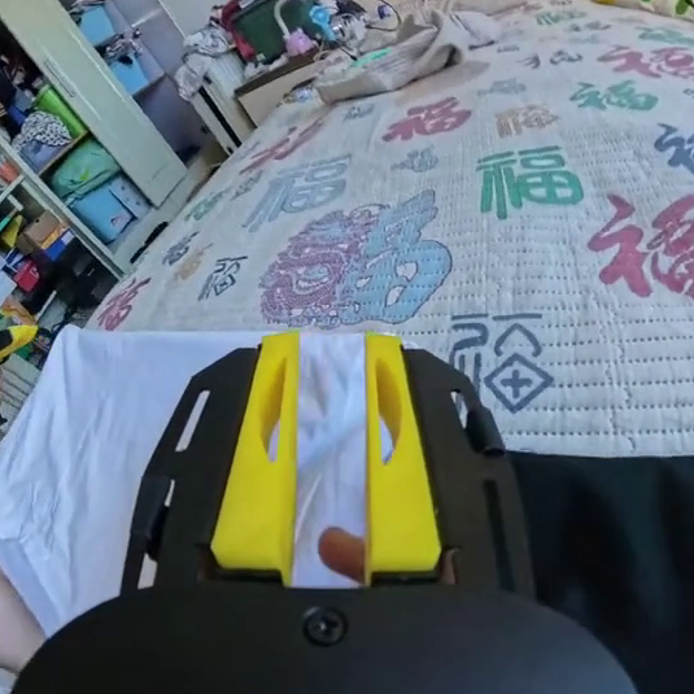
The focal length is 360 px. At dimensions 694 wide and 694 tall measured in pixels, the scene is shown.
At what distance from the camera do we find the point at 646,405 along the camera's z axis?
0.166 metres

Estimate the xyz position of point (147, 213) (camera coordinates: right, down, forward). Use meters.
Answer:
(-1.292, -0.869, 2.063)

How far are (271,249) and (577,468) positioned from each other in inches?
15.21

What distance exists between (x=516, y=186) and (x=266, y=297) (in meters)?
0.274

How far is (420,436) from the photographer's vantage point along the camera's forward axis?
0.269 ft

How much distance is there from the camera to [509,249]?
27.1 cm

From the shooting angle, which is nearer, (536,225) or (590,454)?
(590,454)

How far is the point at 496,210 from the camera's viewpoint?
0.988ft

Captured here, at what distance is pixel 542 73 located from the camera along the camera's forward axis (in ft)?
1.430

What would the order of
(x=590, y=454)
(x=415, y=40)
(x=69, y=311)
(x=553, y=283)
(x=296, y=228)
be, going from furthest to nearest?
(x=69, y=311)
(x=415, y=40)
(x=296, y=228)
(x=553, y=283)
(x=590, y=454)

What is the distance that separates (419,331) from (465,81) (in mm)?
538

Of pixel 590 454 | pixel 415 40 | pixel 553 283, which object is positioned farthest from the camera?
pixel 415 40

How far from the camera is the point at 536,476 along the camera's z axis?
13.8 centimetres

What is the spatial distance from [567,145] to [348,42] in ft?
4.441

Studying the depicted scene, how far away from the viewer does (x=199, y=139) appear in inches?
93.32

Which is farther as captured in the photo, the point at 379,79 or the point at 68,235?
the point at 68,235

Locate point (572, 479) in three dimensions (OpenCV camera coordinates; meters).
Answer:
(0.094, 0.055, 0.131)

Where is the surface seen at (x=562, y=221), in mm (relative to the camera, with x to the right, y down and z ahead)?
(180, -103, 265)

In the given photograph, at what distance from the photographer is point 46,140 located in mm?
1378

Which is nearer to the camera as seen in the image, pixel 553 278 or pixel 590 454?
pixel 590 454

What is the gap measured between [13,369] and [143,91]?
6.557ft

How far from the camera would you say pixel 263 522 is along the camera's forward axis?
0.209 feet

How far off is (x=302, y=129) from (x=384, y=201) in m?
0.448
